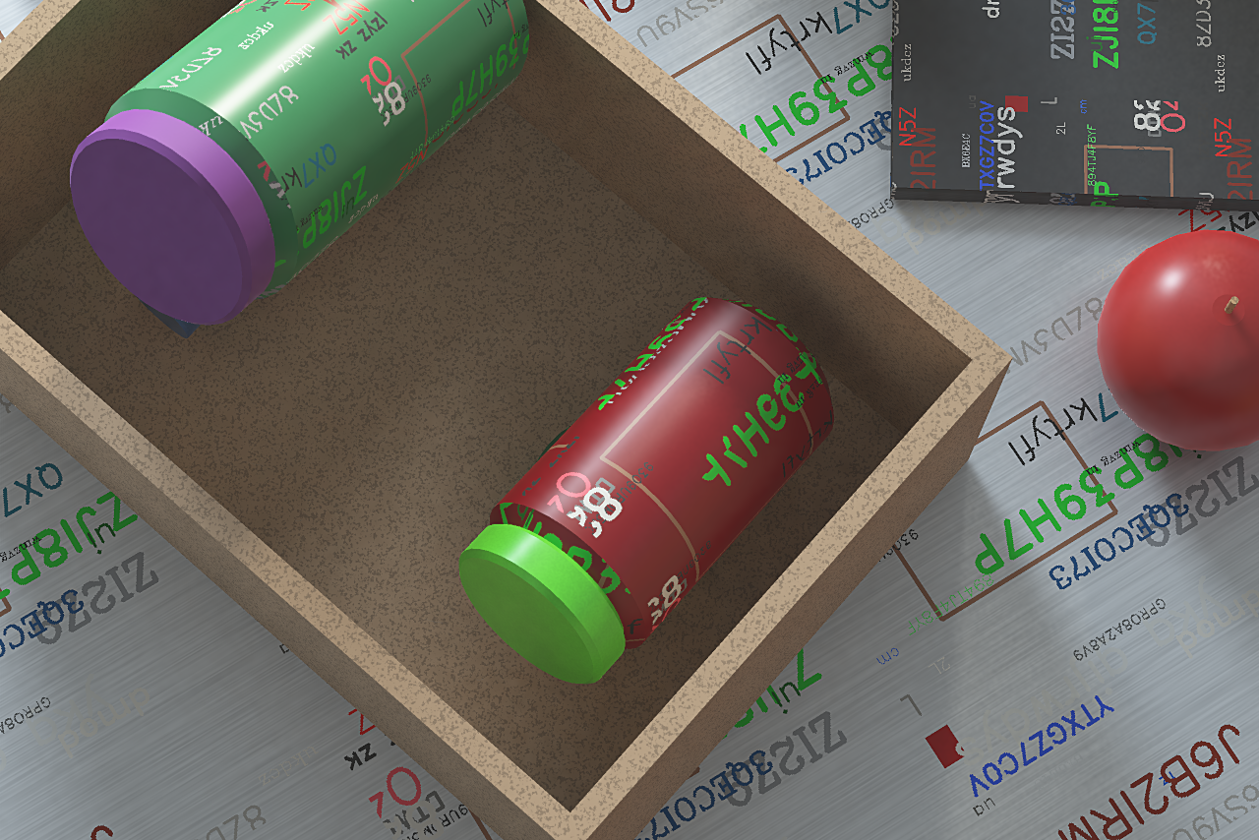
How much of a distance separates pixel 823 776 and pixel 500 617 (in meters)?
0.13

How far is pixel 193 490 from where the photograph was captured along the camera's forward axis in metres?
0.93

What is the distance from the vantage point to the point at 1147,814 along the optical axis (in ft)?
3.37

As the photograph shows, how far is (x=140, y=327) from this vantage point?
41.95 inches

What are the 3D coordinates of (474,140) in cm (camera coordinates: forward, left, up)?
(108.5, 5.4, 9.7)

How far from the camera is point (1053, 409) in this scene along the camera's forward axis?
1063 mm

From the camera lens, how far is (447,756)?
0.94m

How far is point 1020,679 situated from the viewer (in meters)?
1.04

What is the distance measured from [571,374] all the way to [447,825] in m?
0.16

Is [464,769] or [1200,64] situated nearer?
[464,769]

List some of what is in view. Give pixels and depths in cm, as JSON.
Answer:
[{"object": "jar", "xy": [280, 140], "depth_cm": 89.4}]

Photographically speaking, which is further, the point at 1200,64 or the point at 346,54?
the point at 1200,64

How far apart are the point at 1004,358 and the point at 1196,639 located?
0.15 meters

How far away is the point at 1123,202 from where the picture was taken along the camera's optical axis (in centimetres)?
107.8

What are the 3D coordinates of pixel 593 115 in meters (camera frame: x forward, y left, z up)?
(1.025, 0.012, 0.100)

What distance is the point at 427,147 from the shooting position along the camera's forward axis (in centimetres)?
95.0

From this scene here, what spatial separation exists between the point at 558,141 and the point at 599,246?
0.130 feet
